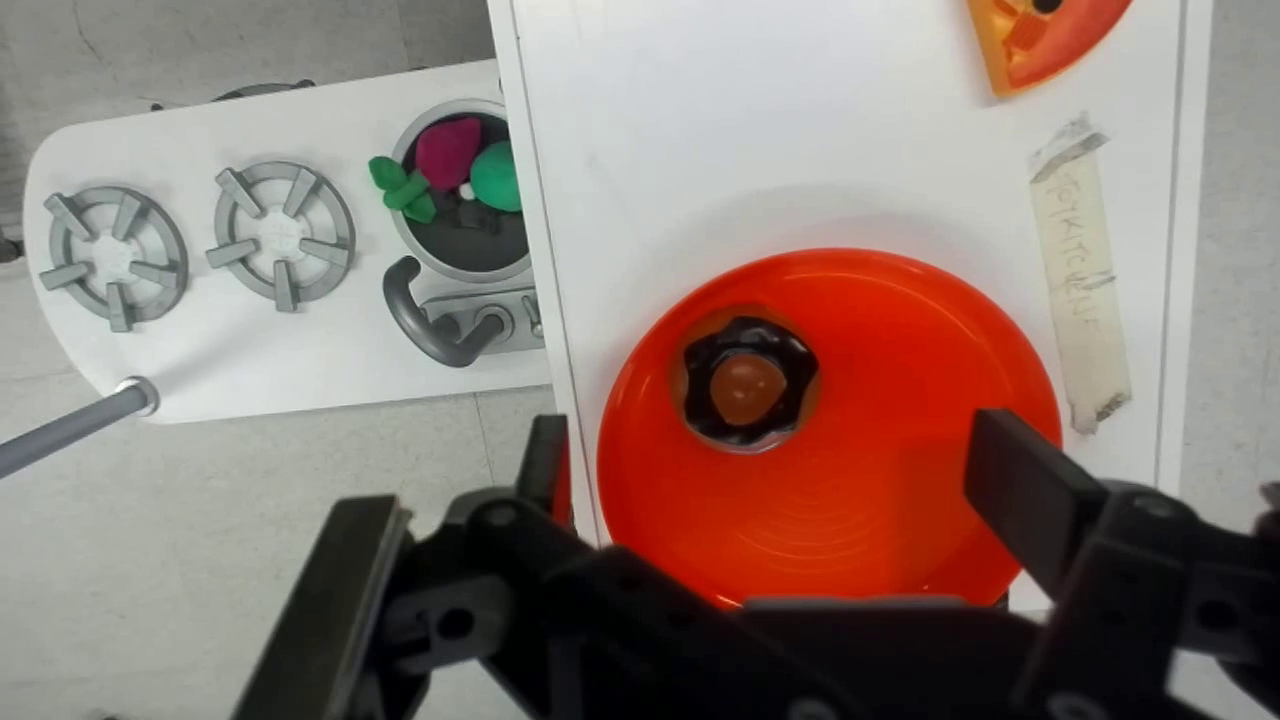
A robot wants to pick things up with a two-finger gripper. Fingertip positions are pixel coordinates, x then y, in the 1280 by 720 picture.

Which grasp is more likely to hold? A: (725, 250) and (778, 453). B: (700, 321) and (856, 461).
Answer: A

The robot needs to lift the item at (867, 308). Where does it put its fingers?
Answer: [[718, 253], [787, 450]]

